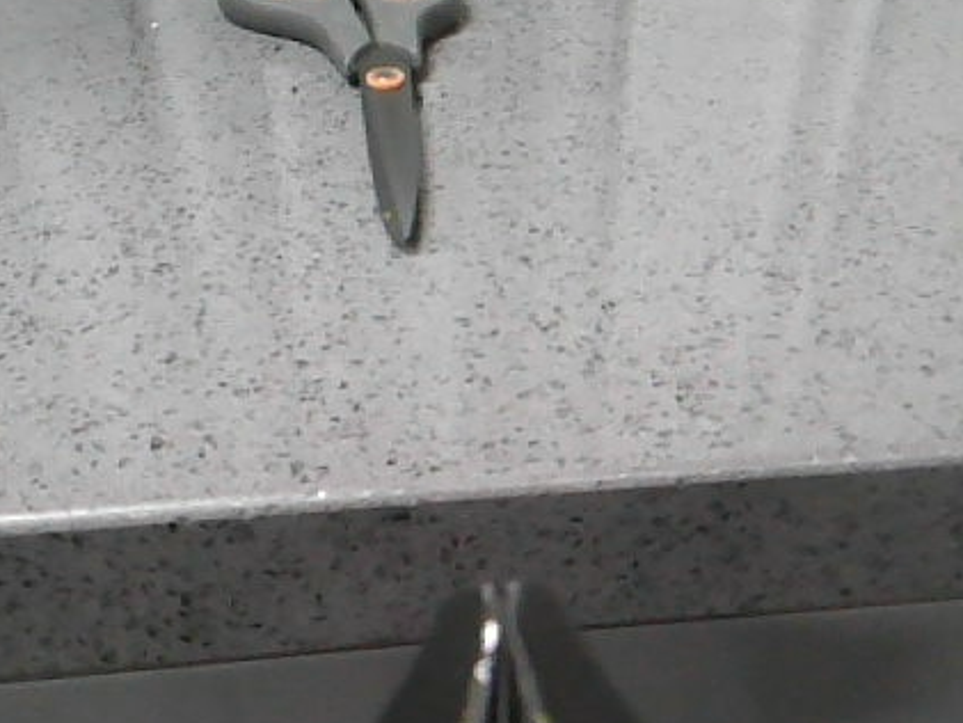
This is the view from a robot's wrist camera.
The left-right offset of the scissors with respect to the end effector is 3.7 cm to the left.
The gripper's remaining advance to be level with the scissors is 27.4 cm.
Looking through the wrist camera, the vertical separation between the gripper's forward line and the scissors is 5.0 cm up.
